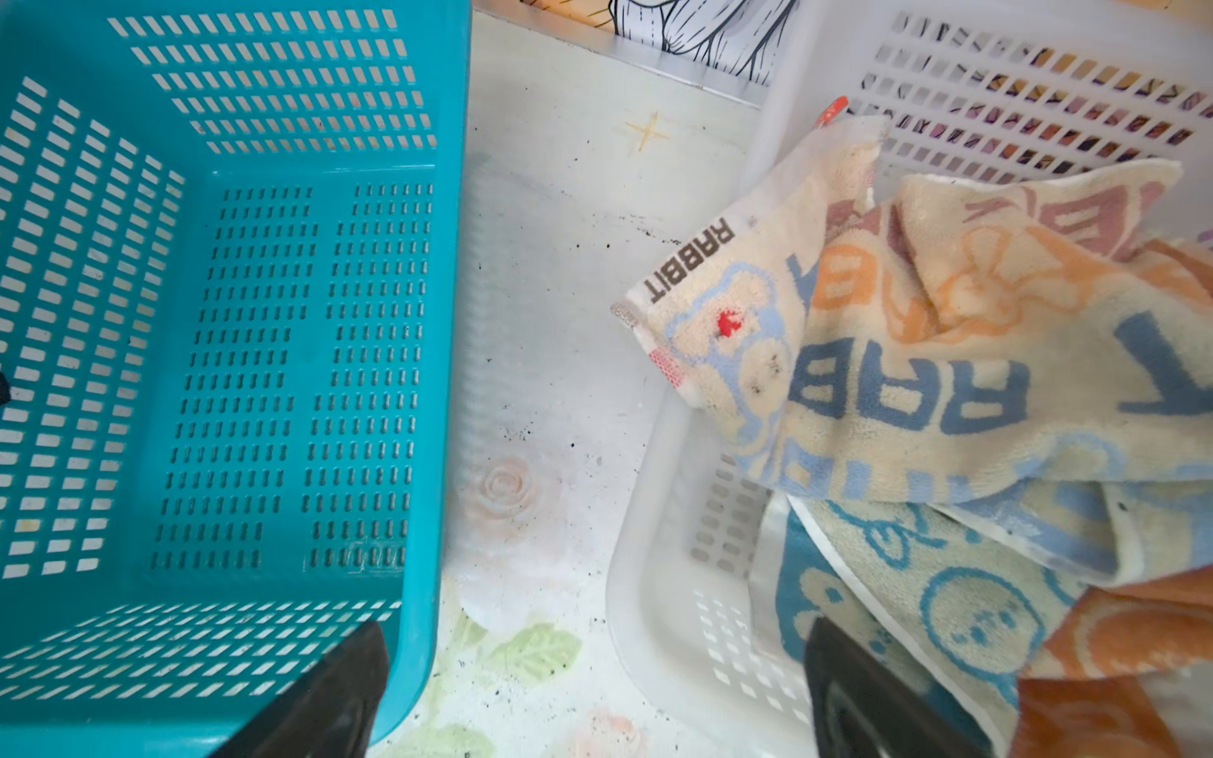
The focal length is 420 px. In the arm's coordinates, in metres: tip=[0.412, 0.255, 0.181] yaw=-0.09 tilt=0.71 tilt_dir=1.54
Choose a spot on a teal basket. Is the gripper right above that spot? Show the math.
Teal basket: pixel (234, 146)
Where the gripper would land: (599, 590)
Gap right in the picture ≈ -0.260 m
Gap up in the picture ≈ 0.267 m
Picture right, in the arm's axes = (cos(yaw), sin(yaw)) = (cos(-0.09), sin(-0.09)) = (0.996, -0.090)
Picture up, in the arm's axes = (-sin(yaw), cos(yaw)) = (0.090, 0.996)
Move = gap right × picture right + gap up × picture up = -0.260 × (0.996, -0.090) + 0.267 × (0.090, 0.996) = (-0.235, 0.289) m
New position = tip + move = (0.412, 0.255) + (-0.235, 0.289) = (0.177, 0.544) m
Distance to move = √((-0.235)² + 0.289²) = 0.372 m
Lined up (within 0.02 m)? 0.372 ≥ 0.02, so no
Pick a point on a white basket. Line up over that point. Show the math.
White basket: pixel (874, 51)
Where the gripper would land: (599, 590)
Gap right in the picture ≈ 0.162 m
Gap up in the picture ≈ 0.269 m
Picture right, in the arm's axes = (cos(yaw), sin(yaw)) = (cos(-0.09), sin(-0.09)) = (0.996, -0.090)
Picture up, in the arm's axes = (-sin(yaw), cos(yaw)) = (0.090, 0.996)
Move = gap right × picture right + gap up × picture up = 0.162 × (0.996, -0.090) + 0.269 × (0.090, 0.996) = (0.186, 0.253) m
New position = tip + move = (0.412, 0.255) + (0.186, 0.253) = (0.598, 0.508) m
Distance to move = √(0.186² + 0.253²) = 0.314 m
Already lined up (within 0.02 m)? 0.314 ≥ 0.02, so no
